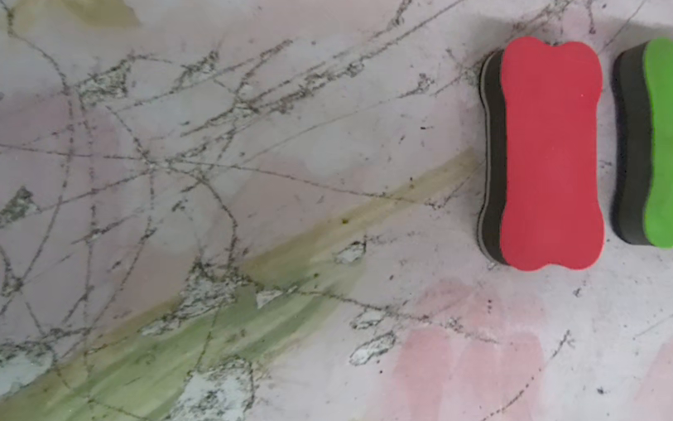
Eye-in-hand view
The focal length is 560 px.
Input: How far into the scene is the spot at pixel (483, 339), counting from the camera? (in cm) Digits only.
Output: 19.1
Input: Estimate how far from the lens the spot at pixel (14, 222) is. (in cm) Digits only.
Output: 17.9
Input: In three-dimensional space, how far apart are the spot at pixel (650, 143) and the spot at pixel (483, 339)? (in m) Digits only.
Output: 0.087
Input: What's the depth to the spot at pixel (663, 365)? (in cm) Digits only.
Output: 19.7
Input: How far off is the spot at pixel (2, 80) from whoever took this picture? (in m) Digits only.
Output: 0.178
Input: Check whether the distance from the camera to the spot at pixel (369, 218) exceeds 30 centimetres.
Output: Nope.
